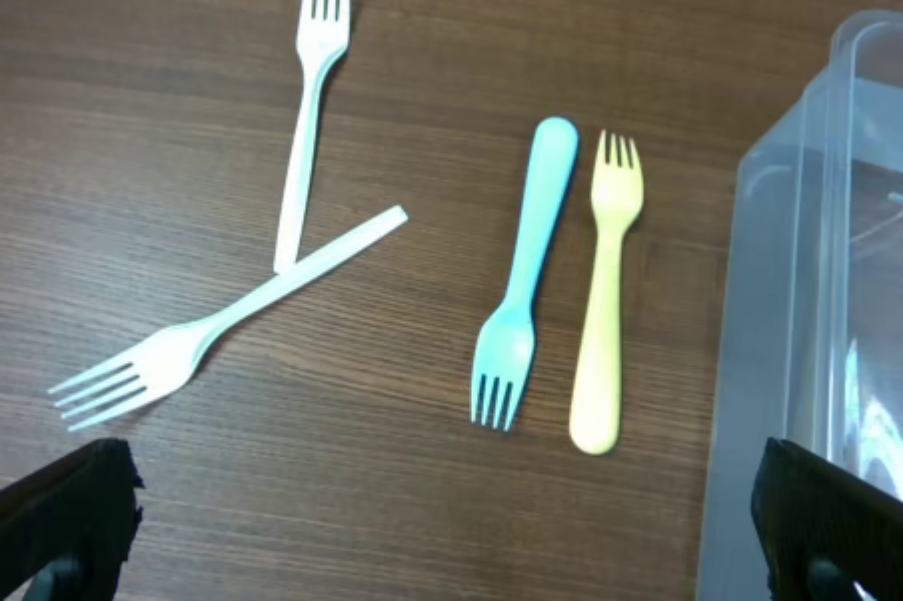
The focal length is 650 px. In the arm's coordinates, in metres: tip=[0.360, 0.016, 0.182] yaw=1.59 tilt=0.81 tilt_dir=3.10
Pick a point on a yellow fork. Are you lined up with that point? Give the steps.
Yellow fork: at (618, 170)
Spot straight below the gripper: (414, 476)
Error right in the picture: about 0.098 m
Error up in the picture: about 0.145 m
Picture right, in the arm's axes = (cos(yaw), sin(yaw)) = (cos(1.59), sin(1.59)) = (-0.019, 1.000)
Picture up, in the arm's axes = (-sin(yaw), cos(yaw)) = (-1.000, -0.019)
Move = error right * picture right + error up * picture up = 0.098 * (-0.019, 1.000) + 0.145 * (-1.000, -0.019) = (-0.147, 0.095) m
Target = tip + move = (0.360, 0.016) + (-0.147, 0.095) = (0.213, 0.111) m
Distance to move = sqrt((-0.147)^2 + 0.095^2) = 0.175 m
Lined up (within 0.02 m)? 0.175 >= 0.02, so no
